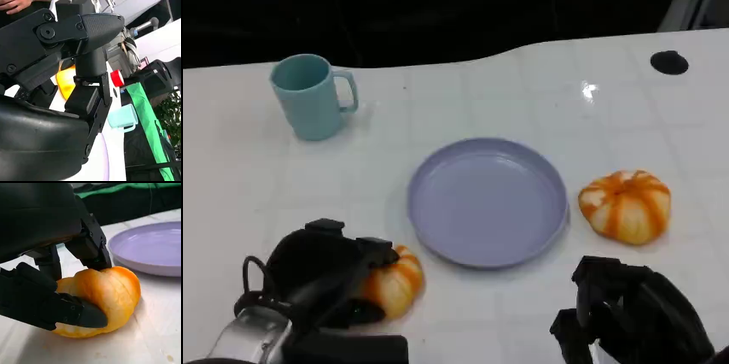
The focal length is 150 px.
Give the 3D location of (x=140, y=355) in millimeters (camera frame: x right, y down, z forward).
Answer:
(38, 63, 113)

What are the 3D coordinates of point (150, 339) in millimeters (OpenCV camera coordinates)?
(49, 54, 123)

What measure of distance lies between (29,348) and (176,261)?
0.745ft

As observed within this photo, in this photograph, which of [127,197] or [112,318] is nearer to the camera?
[112,318]

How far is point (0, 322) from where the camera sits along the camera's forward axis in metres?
0.169

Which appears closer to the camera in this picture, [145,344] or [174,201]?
[145,344]

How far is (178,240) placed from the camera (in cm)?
27.5

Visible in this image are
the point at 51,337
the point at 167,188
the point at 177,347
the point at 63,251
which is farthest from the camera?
the point at 167,188

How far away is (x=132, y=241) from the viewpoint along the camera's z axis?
0.963ft

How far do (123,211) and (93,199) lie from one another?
0.179 metres

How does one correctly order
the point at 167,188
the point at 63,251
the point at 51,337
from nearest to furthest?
the point at 51,337
the point at 63,251
the point at 167,188

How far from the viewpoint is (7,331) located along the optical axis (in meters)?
0.155

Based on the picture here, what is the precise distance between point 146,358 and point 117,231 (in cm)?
36.5

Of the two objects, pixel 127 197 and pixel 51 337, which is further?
pixel 127 197

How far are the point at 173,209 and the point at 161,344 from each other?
34.61 inches

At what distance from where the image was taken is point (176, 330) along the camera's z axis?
0.413 feet

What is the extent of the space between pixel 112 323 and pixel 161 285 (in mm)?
95

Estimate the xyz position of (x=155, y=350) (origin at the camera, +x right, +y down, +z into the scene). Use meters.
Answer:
(0.049, 0.059, 0.114)

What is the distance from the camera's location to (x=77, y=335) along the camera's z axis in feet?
0.428

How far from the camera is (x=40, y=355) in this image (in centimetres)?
12.7

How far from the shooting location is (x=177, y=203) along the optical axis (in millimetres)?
787

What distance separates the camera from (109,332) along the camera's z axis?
13.7 centimetres

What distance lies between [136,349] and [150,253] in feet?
0.593
